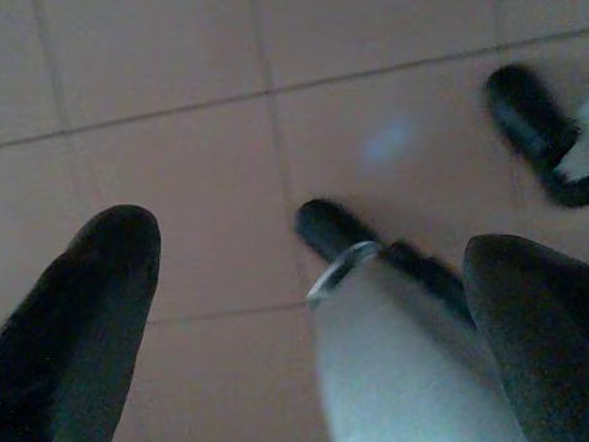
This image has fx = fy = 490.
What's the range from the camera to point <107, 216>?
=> 9.2 cm
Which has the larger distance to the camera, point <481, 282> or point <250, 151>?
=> point <250, 151>
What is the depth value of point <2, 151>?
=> 68.1 cm
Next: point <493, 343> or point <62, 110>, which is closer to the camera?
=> point <493, 343>
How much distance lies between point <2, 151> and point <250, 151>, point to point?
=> 36.4 cm
